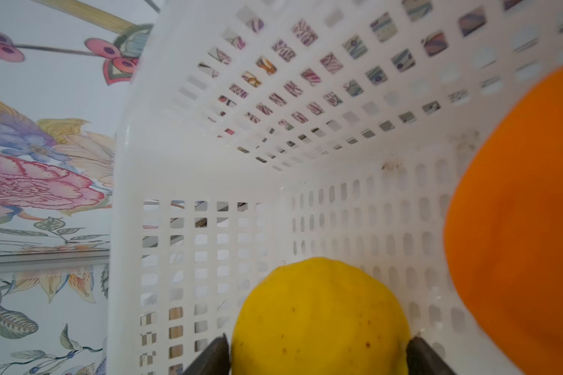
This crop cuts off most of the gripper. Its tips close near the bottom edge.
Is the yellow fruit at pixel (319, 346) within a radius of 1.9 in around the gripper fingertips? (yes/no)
Yes
